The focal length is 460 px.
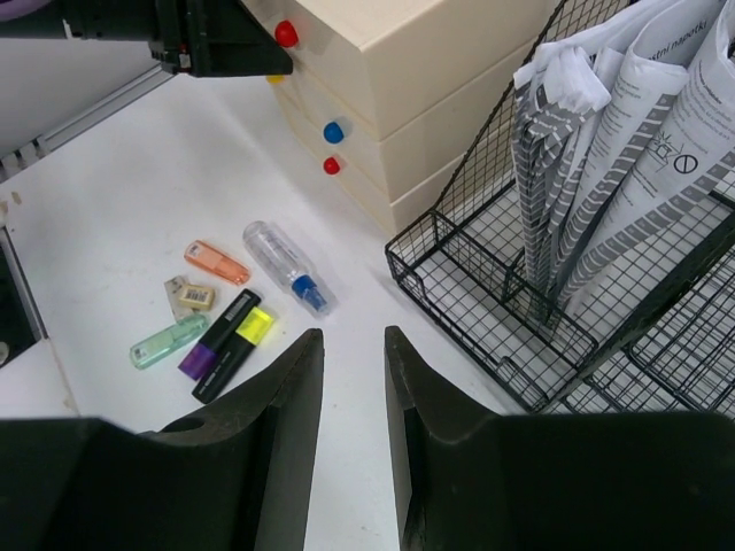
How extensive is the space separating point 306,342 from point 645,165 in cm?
22.6

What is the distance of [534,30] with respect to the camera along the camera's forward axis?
13.85 inches

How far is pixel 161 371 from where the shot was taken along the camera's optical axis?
18.26 inches

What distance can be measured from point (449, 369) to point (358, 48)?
279mm

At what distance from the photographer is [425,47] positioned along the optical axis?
298 mm

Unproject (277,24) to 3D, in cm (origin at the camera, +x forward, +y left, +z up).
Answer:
(35.1, 7.2, 19.8)

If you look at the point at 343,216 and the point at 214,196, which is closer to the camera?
the point at 343,216

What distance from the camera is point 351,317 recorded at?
0.46 metres

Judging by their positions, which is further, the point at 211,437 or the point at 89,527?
the point at 211,437

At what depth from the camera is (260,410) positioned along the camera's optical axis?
0.269 ft

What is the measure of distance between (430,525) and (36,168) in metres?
0.78

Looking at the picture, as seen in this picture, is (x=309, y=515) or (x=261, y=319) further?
(x=261, y=319)

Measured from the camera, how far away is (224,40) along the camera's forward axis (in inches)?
13.09

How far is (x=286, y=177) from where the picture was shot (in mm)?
554

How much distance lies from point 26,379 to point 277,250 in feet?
1.00

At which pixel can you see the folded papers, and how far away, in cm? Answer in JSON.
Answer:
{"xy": [620, 138], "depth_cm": 24.2}

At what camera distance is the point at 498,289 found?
444 mm

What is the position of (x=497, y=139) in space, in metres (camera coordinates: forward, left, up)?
(0.436, -0.123, 0.134)

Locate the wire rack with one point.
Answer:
(507, 310)
